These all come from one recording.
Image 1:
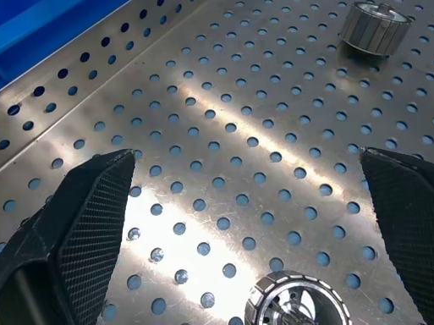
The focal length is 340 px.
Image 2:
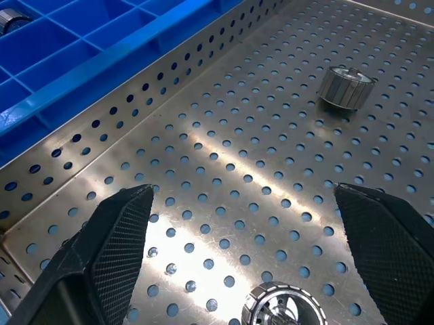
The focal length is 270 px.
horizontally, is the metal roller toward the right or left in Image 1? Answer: right
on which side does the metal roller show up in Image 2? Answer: right
